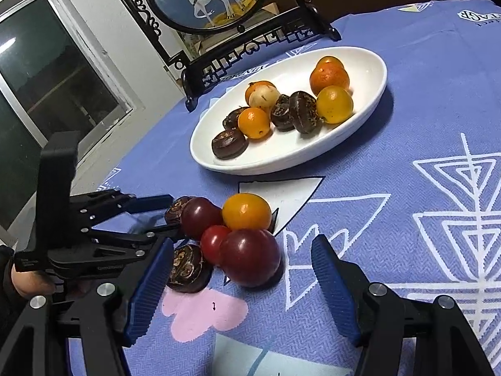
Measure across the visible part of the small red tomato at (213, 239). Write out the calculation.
Physical size ≈ 2.9 cm
Opposite edges: (206, 260), (219, 225)
Apparent size = √((219 - 206)² + (260 - 225)²) = 37 px
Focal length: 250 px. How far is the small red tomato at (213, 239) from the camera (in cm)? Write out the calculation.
Depth = focal length × physical size / apparent size = 250 × 2.9 / 37 = 19.6 cm
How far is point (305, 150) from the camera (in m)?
0.192
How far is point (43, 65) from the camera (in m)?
1.018
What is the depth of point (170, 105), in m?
1.549
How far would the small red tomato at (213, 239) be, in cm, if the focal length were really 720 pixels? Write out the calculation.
Depth = focal length × physical size / apparent size = 720 × 2.9 / 37 = 56.4 cm
